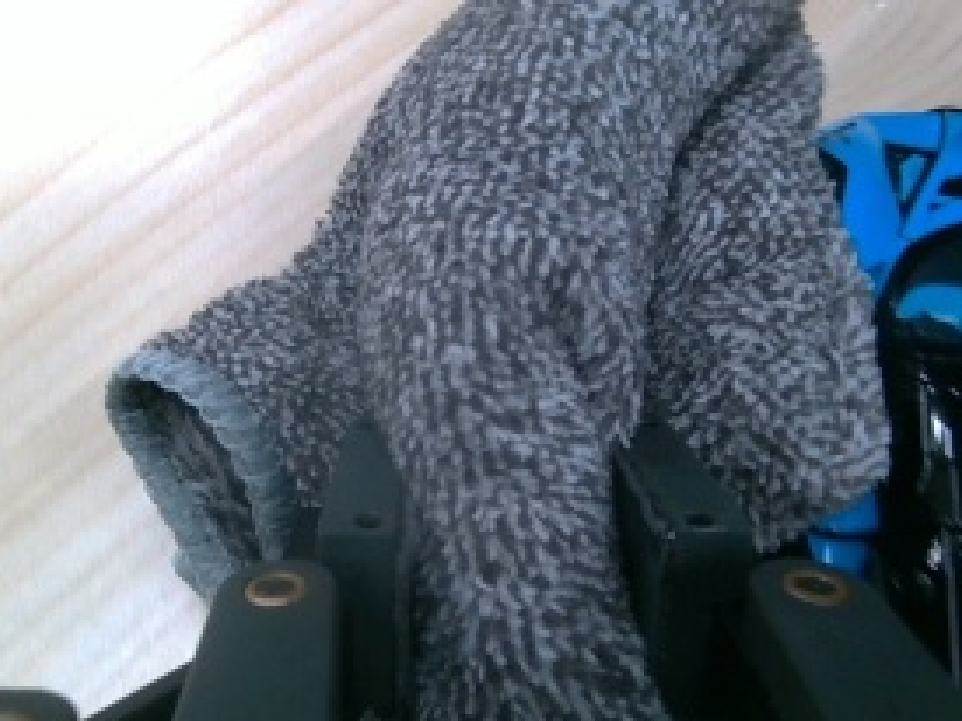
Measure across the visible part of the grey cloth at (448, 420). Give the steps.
Physical span ≈ 9.5 cm
Opposite edges: (113, 420), (886, 420)
Span in pixels = 886 − 113 = 773 px
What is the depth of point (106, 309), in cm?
13.5
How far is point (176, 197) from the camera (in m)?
0.144
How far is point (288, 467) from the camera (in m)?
0.096
